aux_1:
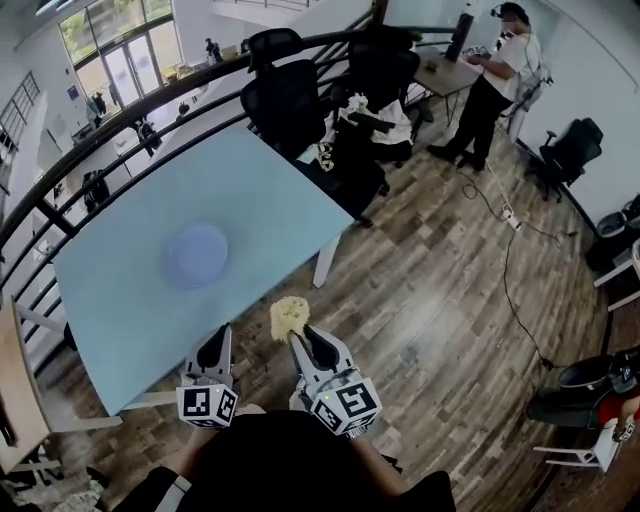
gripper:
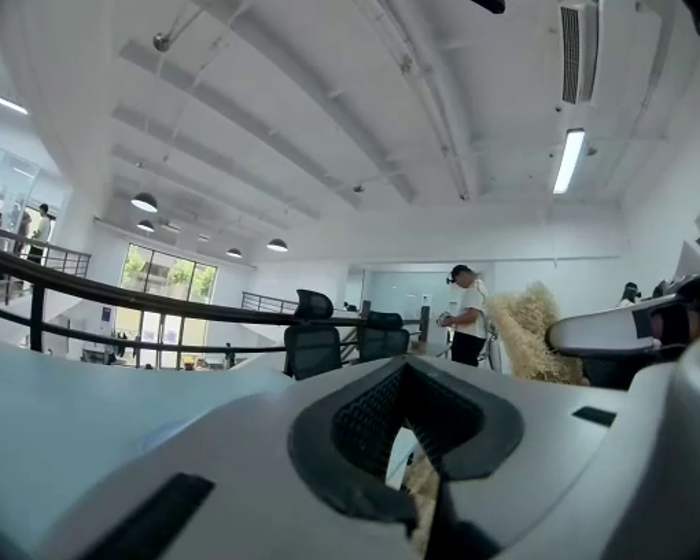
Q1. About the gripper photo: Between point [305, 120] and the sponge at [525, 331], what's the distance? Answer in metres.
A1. It comes to 3.66 metres.

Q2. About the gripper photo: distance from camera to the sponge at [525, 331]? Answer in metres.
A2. Roughly 0.13 metres from the viewpoint.

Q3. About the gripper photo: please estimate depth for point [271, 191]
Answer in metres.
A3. I'd say 4.73 metres.

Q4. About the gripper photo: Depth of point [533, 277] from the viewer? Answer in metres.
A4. Close to 2.76 metres.

